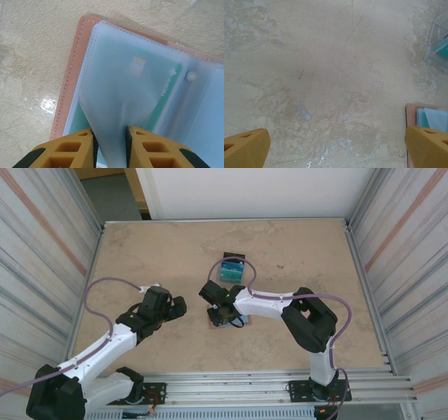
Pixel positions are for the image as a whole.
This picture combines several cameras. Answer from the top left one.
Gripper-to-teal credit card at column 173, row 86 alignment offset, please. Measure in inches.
right 1.5 inches and up 1.2 inches

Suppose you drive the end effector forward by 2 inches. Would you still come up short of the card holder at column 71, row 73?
no

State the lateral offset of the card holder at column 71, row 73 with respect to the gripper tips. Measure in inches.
left 1.2 inches

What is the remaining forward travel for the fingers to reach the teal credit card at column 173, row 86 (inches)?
around 0.4 inches

